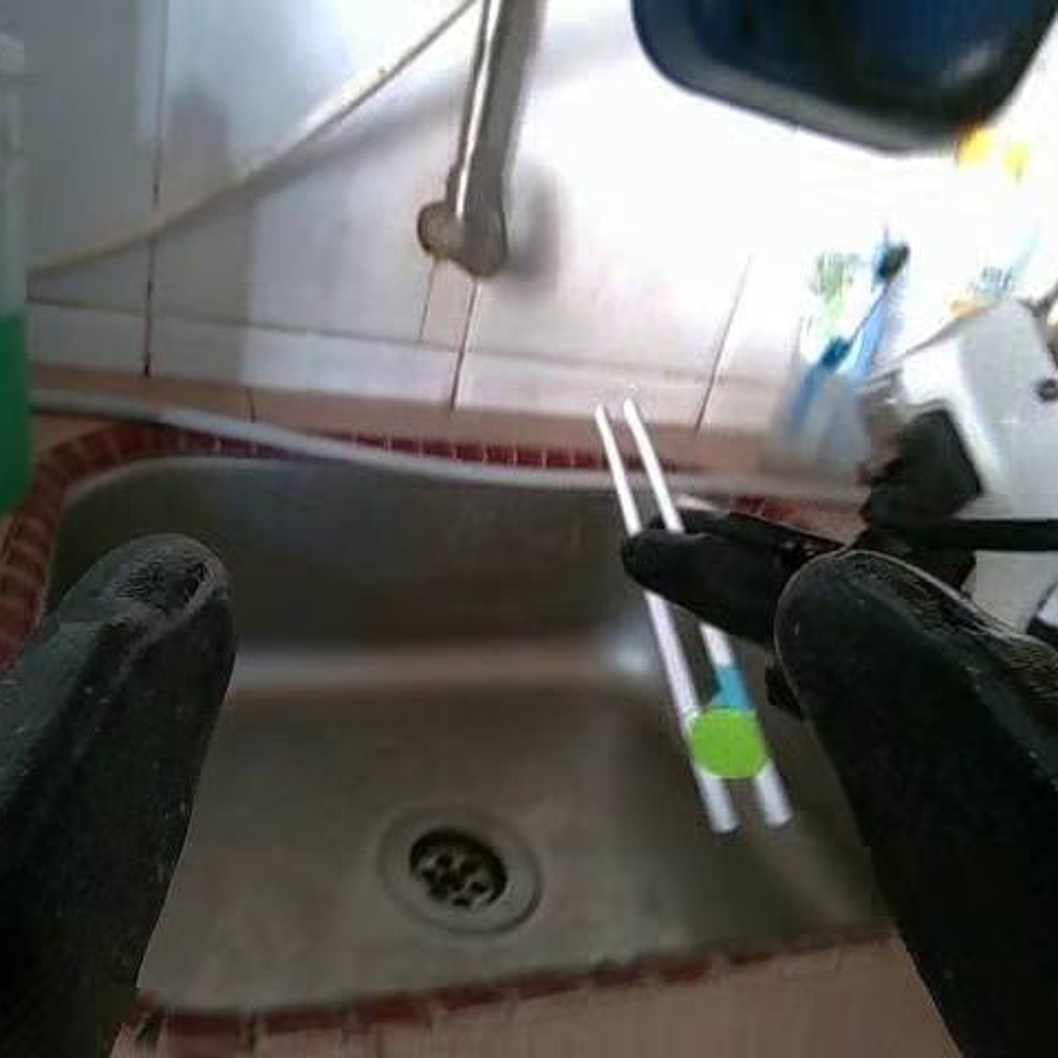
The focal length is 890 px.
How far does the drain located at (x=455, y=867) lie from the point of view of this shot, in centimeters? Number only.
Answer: 45.0
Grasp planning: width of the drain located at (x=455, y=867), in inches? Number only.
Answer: 3.2
